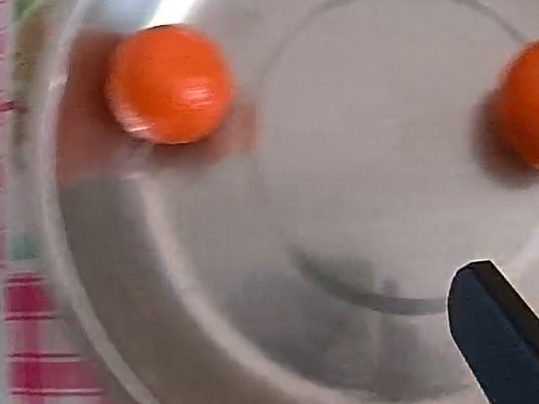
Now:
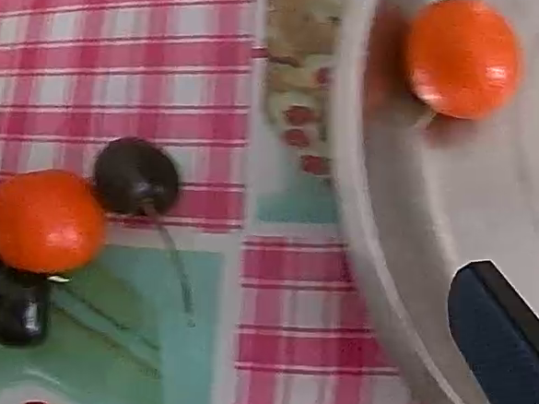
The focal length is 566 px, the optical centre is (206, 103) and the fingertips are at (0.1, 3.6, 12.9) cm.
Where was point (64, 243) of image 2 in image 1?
out of view
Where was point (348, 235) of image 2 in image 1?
[52, 274]
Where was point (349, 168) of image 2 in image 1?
[43, 213]
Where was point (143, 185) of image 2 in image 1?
out of view
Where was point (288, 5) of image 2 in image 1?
[32, 56]
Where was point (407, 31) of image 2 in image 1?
[109, 69]
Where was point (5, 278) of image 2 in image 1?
out of view
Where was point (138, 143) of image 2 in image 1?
out of view
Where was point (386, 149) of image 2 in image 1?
[101, 185]
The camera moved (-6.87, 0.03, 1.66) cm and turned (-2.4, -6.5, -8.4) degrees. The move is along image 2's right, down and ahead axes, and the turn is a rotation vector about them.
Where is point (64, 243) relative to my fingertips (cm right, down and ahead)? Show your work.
In image 1: out of view, so can't triangulate
Estimated depth: about 16.0 cm
Right of the camera: about -4.2 cm
Down from the camera: about 4.1 cm
Offset = (right, down, depth) - fingertips = (-4.2, 4.1, 16.0) - (0.1, 3.6, 12.9) = (-4.3, 0.5, 3.1) cm
Would the fingertips close on that exact spot? no
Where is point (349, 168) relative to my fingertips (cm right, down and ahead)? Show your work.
In image 1: (43, 213)
Lens distortion: small
Corrected for the turn = (43, 213) rotated by (2.4, 6.5, 8.4) degrees = (99, 167)
Shift in x = 99 - 349 = -250 px
Pixels from centre = 99 - 206 = -107 px
Depth = (focal length * move right - pixels from centre * move ahead) / shift = (566 * (-6.87) - (-107) * 1.66) / (-250) = (-3888.42 - (-177.62)) / (-250) = -3710.8 / (-250) = 14.8 cm
Right of the camera = (x - centre x) * depth / focal length = (349 - 206) * 14.8 / 566 = 3.7 cm
Down from the camera = (y - centre y) * depth / focal length = (168 - 103) * 14.8 / 566 = 1.7 cm
Offset = (right, down, depth) - fingertips = (3.7, 1.7, 14.8) - (0.1, 3.6, 12.9) = (3.6, -1.9, 1.9) cm
Would the fingertips close on that exact spot? no
